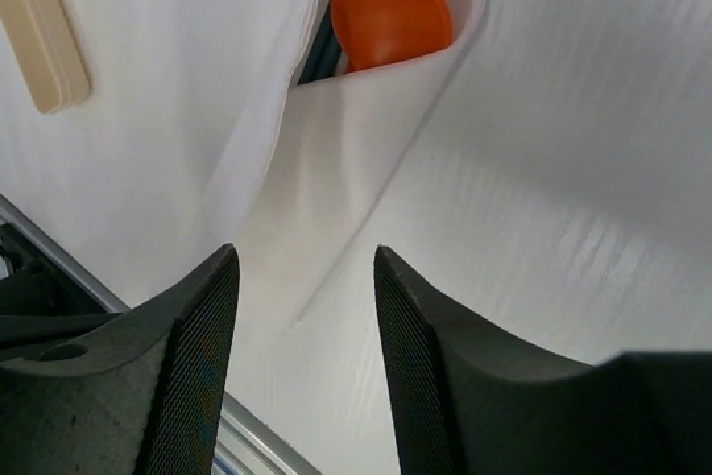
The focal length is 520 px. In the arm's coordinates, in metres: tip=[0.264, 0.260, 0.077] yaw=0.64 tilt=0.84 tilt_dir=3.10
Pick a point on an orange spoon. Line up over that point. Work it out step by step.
Orange spoon: at (392, 16)
Spot straight below the gripper: (419, 189)
Error right in the image ≈ -0.005 m
Error up in the image ≈ 0.062 m
Image right, in the arm's axes = (cos(yaw), sin(yaw)) = (cos(0.64), sin(0.64)) = (0.802, 0.597)
Image up, in the arm's axes = (-sin(yaw), cos(yaw)) = (-0.597, 0.802)
Move = error right × image right + error up × image up = -0.005 × (0.802, 0.597) + 0.062 × (-0.597, 0.802) = (-0.041, 0.047) m
New position = tip + move = (0.264, 0.260) + (-0.041, 0.047) = (0.223, 0.307) m
Length of the move = √((-0.041)² + 0.047²) = 0.062 m
Lined up before moving (within 0.02 m)? 0.062 ≥ 0.02, so no
